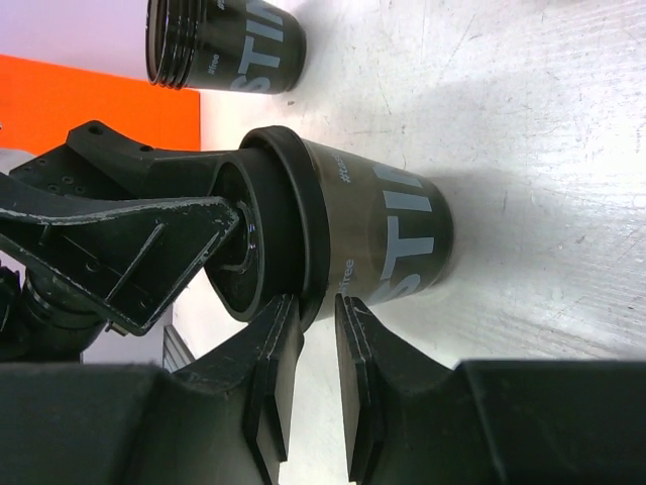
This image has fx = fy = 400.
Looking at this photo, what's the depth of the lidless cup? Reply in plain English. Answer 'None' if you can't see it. The depth at the lidless cup is 11.0 inches.
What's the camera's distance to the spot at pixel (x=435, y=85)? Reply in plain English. The distance from the camera to the spot at pixel (x=435, y=85) is 8.4 inches.
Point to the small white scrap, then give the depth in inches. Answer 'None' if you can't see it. None
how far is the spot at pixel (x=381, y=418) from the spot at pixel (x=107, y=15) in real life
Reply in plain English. The real-world distance between the spot at pixel (x=107, y=15) and the spot at pixel (x=381, y=418) is approximately 29.8 inches.
